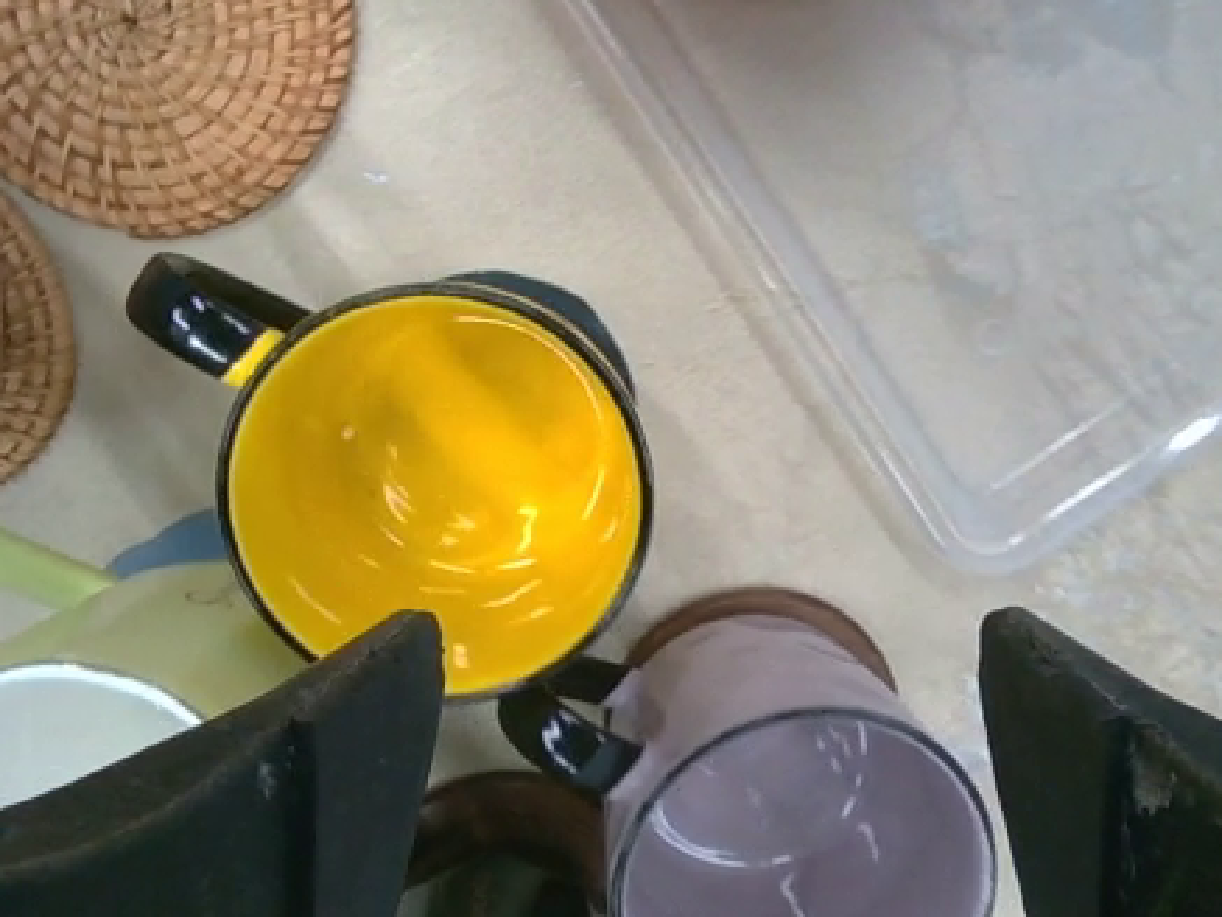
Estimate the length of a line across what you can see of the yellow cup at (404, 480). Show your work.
Actual size ≈ 8.6 cm
Opposite edges: (219, 471), (649, 494)
Apparent size = sqrt((649 - 219)^2 + (494 - 471)^2) = 431 px
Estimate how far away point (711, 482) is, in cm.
32.1
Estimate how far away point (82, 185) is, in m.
0.282
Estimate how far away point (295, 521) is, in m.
0.237
